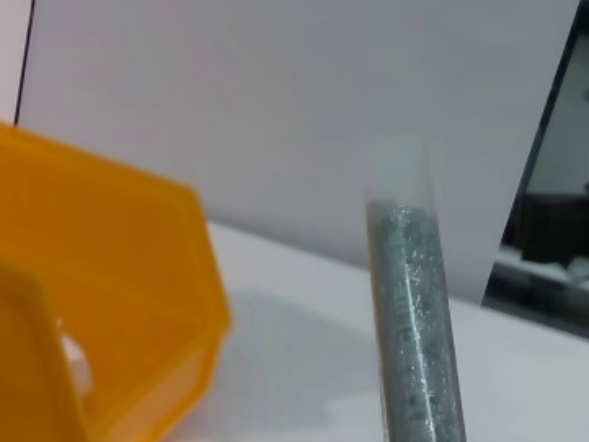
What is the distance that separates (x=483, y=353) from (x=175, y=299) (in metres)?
0.269

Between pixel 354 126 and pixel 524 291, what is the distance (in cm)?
178.6

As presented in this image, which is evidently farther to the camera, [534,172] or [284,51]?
[534,172]

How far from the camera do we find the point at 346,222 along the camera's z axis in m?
0.779

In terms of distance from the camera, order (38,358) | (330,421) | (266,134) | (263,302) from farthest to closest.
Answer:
(266,134), (263,302), (330,421), (38,358)

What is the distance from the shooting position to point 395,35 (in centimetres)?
72.9

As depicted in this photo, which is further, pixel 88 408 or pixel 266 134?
pixel 266 134

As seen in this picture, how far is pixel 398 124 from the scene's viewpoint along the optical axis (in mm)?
748

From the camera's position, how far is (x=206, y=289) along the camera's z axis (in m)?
0.487

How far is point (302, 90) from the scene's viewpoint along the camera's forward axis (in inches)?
29.73

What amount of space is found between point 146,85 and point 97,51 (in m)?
0.049

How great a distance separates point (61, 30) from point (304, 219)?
0.811 ft

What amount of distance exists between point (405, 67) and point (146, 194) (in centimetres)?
30.8

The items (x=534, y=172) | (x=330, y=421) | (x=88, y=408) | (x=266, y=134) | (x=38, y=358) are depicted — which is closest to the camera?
(x=38, y=358)

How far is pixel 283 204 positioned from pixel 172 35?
0.522ft

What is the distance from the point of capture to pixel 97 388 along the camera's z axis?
0.497 metres

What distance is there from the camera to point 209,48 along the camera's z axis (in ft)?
2.495

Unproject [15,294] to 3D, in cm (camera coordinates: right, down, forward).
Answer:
(-10.5, 2.8, 37.0)

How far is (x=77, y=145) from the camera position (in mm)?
809

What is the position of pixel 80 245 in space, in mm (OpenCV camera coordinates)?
(-110, 13, 505)

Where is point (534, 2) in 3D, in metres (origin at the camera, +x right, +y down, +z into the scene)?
(0.165, -0.152, 0.704)

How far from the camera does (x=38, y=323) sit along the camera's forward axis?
1.211 ft

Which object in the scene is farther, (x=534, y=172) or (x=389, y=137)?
(x=534, y=172)
